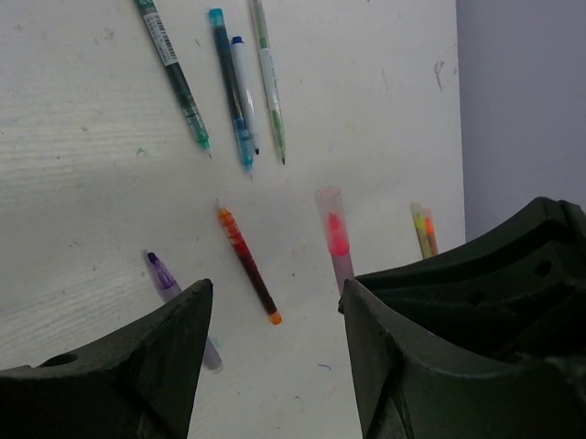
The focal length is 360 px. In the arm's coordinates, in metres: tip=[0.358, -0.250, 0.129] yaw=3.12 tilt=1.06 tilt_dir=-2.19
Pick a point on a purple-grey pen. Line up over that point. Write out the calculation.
Purple-grey pen: at (169, 287)
Where the gripper would land: (157, 255)
Error right in the image ≈ 0.006 m
Error up in the image ≈ -0.022 m
Image right, in the arm's axes = (cos(yaw), sin(yaw)) = (cos(3.12), sin(3.12)) = (-1.000, 0.022)
Image up, in the arm's axes = (-sin(yaw), cos(yaw)) = (-0.022, -1.000)
Move = error right × image right + error up × image up = 0.006 × (-1.000, 0.022) + (-0.022) × (-0.022, -1.000) = (-0.006, 0.022) m
Target = tip + move = (0.358, -0.250) + (-0.006, 0.022) = (0.352, -0.228) m
Length of the move = √((-0.006)² + 0.022²) = 0.023 m
Lined up to begin with (within 0.02 m)? 0.023 ≥ 0.02, so no
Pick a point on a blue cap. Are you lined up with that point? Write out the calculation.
Blue cap: at (216, 16)
Where the gripper would land: (157, 255)
Error right in the image ≈ 0.041 m
Error up in the image ≈ 0.165 m
Image right, in the arm's axes = (cos(yaw), sin(yaw)) = (cos(3.12), sin(3.12)) = (-1.000, 0.022)
Image up, in the arm's axes = (-sin(yaw), cos(yaw)) = (-0.022, -1.000)
Move = error right × image right + error up × image up = 0.041 × (-1.000, 0.022) + 0.165 × (-0.022, -1.000) = (-0.045, -0.164) m
Target = tip + move = (0.358, -0.250) + (-0.045, -0.164) = (0.313, -0.414) m
Length of the move = √((-0.045)² + (-0.164)²) = 0.170 m
Lined up (within 0.02 m)? 0.170 ≥ 0.02, so no
